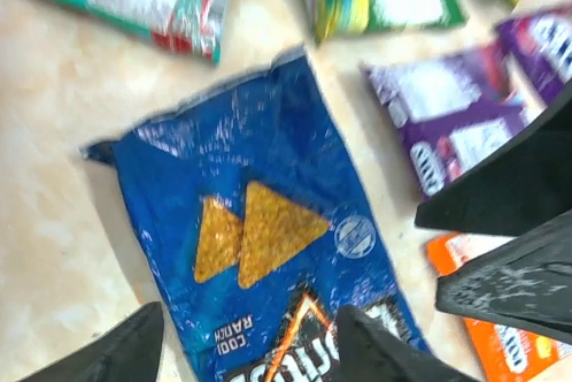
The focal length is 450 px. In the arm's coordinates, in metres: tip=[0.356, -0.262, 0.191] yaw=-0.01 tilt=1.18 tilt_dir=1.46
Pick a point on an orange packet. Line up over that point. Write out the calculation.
Orange packet: at (513, 354)
Where the gripper would land: (200, 355)
Error right in the image ≈ 0.255 m
Error up in the image ≈ 0.007 m
Image right, in the arm's axes = (cos(yaw), sin(yaw)) = (cos(-0.01), sin(-0.01)) = (1.000, -0.010)
Image up, in the arm's axes = (-sin(yaw), cos(yaw)) = (0.010, 1.000)
Move = error right · image right + error up · image up = 0.255 · (1.000, -0.010) + 0.007 · (0.010, 1.000) = (0.255, 0.004) m
Goal = tip + move = (0.356, -0.262) + (0.255, 0.004) = (0.611, -0.258) m
Length of the move = √(0.255² + 0.004²) = 0.255 m
Lined up before moving (within 0.02 m)? 0.255 ≥ 0.02, so no
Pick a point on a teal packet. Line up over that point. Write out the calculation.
Teal packet: at (179, 15)
Where the gripper would land: (200, 355)
Error right in the image ≈ -0.026 m
Error up in the image ≈ 0.243 m
Image right, in the arm's axes = (cos(yaw), sin(yaw)) = (cos(-0.01), sin(-0.01)) = (1.000, -0.010)
Image up, in the arm's axes = (-sin(yaw), cos(yaw)) = (0.010, 1.000)
Move = error right · image right + error up · image up = -0.026 · (1.000, -0.010) + 0.243 · (0.010, 1.000) = (-0.024, 0.243) m
Goal = tip + move = (0.356, -0.262) + (-0.024, 0.243) = (0.332, -0.019) m
Length of the move = √((-0.024)² + 0.243²) = 0.244 m
Lined up before moving (within 0.02 m)? 0.244 ≥ 0.02, so no
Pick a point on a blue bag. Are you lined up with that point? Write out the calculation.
Blue bag: at (250, 159)
Where the gripper would land: (200, 355)
Error right in the image ≈ 0.032 m
Error up in the image ≈ 0.140 m
Image right, in the arm's axes = (cos(yaw), sin(yaw)) = (cos(-0.01), sin(-0.01)) = (1.000, -0.010)
Image up, in the arm's axes = (-sin(yaw), cos(yaw)) = (0.010, 1.000)
Move = error right · image right + error up · image up = 0.032 · (1.000, -0.010) + 0.140 · (0.010, 1.000) = (0.033, 0.140) m
Goal = tip + move = (0.356, -0.262) + (0.033, 0.140) = (0.389, -0.122) m
Length of the move = √(0.033² + 0.140²) = 0.144 m
Lined up (within 0.02 m)? 0.144 ≥ 0.02, so no
